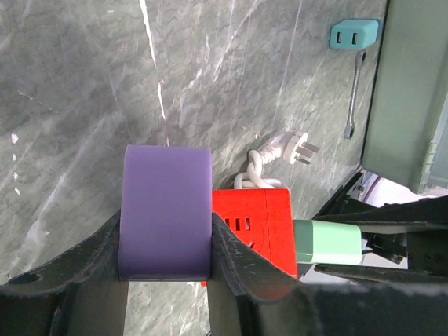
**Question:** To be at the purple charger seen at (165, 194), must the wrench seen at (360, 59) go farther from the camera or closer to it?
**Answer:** closer

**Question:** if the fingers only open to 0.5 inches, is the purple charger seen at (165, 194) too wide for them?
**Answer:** yes

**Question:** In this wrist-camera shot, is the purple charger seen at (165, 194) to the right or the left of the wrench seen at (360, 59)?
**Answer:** left

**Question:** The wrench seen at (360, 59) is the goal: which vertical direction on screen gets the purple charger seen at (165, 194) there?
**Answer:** up

